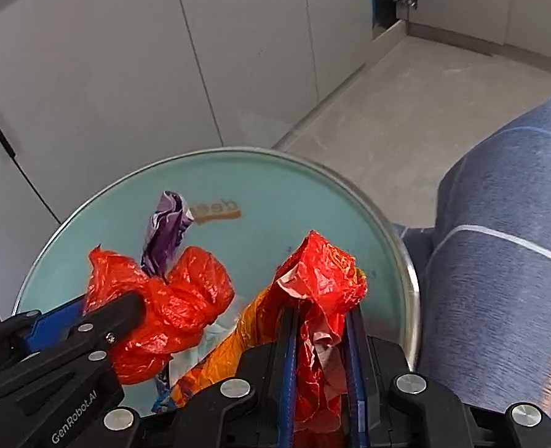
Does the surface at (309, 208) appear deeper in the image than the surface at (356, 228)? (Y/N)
Y
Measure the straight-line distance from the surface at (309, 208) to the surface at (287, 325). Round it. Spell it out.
five inches
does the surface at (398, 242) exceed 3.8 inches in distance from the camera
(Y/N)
Y
